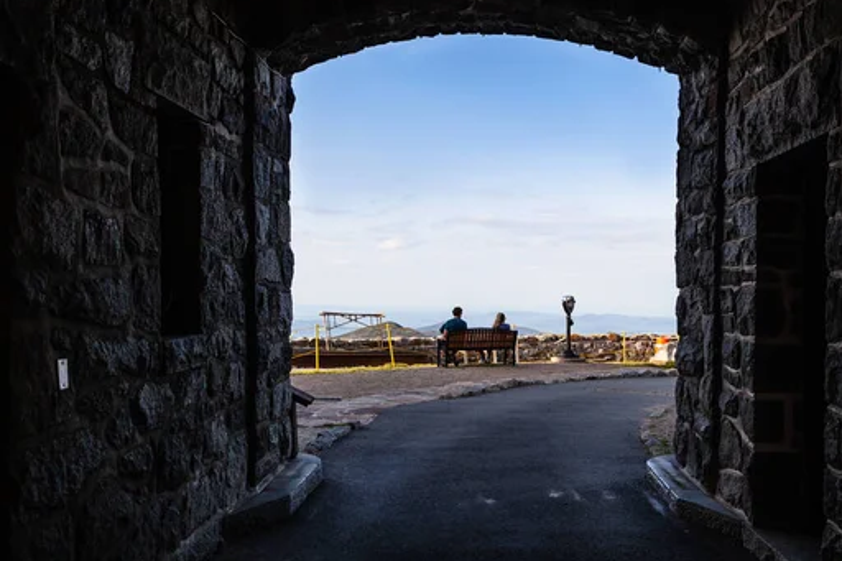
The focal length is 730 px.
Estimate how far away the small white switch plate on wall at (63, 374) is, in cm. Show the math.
Opposite edges: (61, 358), (63, 390)
Real size ≈ 11.7 cm
Size in pixels = √((63 - 61)² + (390 - 358)²) = 32 px
Depth = focal length × real size / size in pixels = 730 × 11.7 / 32 = 266.9 cm
